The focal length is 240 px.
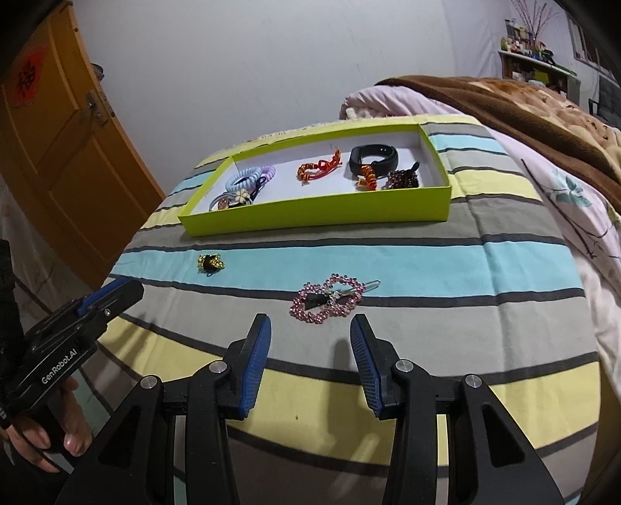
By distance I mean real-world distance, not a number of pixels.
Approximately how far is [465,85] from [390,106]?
260 millimetres

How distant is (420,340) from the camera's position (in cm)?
12.4

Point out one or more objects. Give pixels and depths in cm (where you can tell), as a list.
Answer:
- gold-and-black hair tie (210, 262)
- lime-green tray (318, 218): 20.3 cm
- pink rhinestone bow clip (329, 302): 15.9 cm

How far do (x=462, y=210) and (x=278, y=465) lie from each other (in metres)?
0.23

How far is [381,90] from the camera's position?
508 millimetres

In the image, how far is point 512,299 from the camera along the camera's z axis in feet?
0.37

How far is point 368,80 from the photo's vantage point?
1073 mm

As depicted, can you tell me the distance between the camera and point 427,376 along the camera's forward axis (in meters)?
0.07

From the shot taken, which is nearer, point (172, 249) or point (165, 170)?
point (172, 249)

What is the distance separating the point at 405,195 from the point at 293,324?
0.407ft

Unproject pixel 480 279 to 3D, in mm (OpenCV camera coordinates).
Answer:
(117, 13, 132)

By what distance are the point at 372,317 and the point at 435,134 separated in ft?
0.94

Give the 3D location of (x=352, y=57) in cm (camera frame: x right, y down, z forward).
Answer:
(24.3, -113.2, 95.7)

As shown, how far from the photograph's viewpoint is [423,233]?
17.3cm

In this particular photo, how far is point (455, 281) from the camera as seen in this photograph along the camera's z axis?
0.14 m

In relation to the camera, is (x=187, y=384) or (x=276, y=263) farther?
(x=276, y=263)

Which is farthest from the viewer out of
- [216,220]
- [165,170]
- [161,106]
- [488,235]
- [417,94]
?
[165,170]

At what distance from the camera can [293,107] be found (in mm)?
1117
